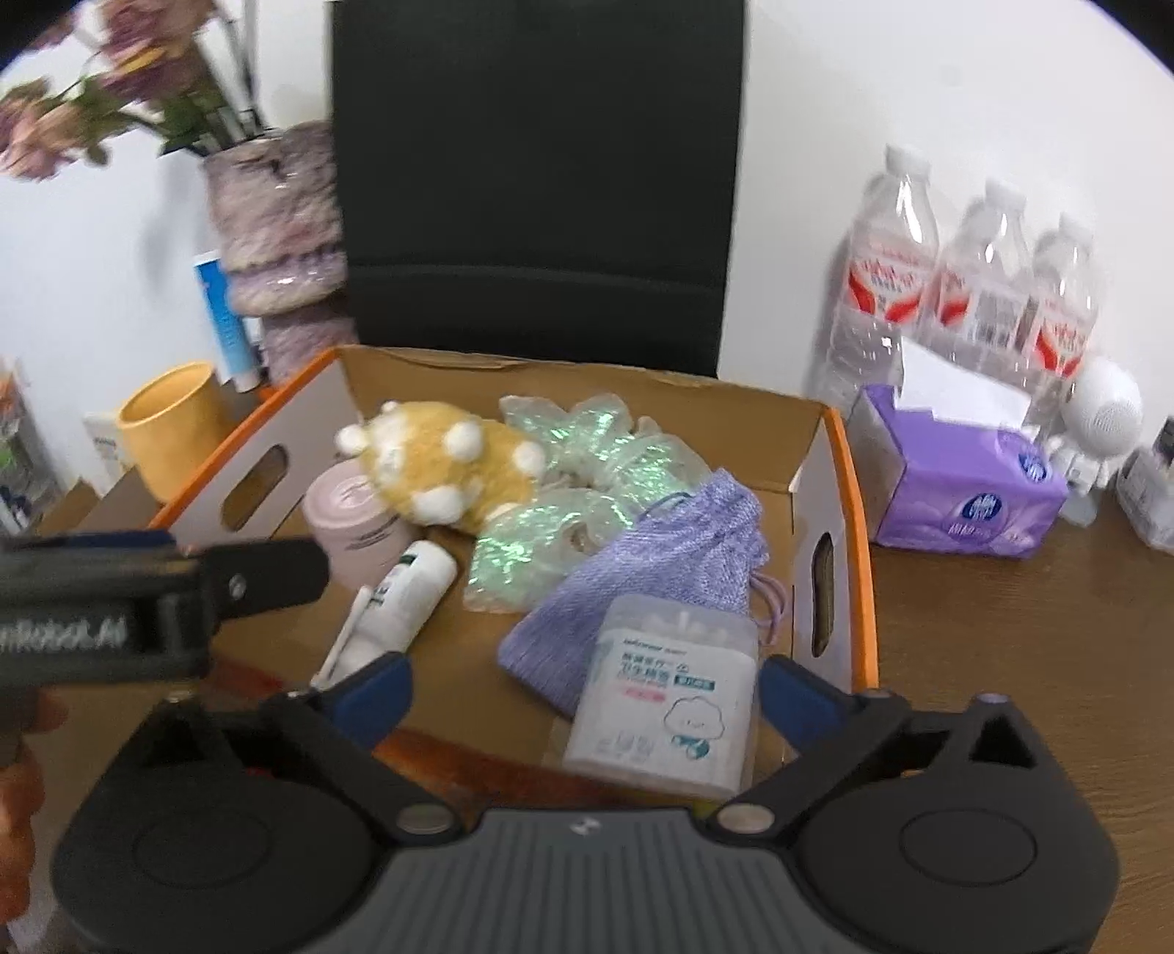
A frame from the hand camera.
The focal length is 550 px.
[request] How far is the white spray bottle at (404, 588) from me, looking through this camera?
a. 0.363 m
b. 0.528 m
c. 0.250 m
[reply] c
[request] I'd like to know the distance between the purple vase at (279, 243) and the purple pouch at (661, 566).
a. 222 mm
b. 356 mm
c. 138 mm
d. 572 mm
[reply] b
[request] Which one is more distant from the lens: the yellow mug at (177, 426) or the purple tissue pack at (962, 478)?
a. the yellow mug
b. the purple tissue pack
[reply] a
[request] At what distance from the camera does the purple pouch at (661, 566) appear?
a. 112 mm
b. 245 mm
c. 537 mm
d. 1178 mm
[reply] b
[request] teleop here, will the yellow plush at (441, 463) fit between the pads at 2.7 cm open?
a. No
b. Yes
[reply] a
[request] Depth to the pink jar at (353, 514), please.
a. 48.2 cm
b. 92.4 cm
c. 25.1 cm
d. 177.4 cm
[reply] c
